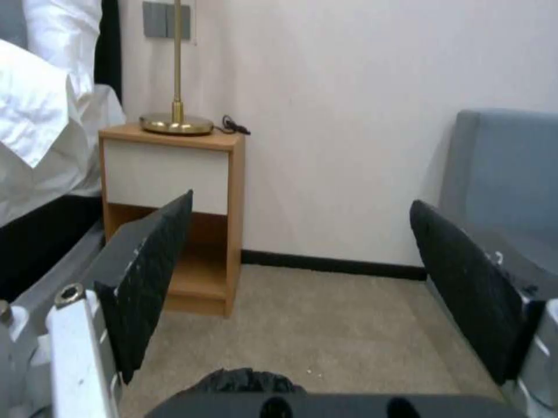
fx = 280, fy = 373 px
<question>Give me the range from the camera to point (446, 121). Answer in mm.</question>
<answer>About 1117 millimetres</answer>
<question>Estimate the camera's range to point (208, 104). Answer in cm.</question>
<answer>About 111.6 centimetres</answer>
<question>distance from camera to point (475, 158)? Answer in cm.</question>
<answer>About 100.6 centimetres</answer>
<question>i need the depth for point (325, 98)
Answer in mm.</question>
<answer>About 1107 millimetres</answer>
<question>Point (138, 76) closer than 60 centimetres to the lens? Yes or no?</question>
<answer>No</answer>
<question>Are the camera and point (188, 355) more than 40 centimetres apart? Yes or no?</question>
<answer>Yes</answer>
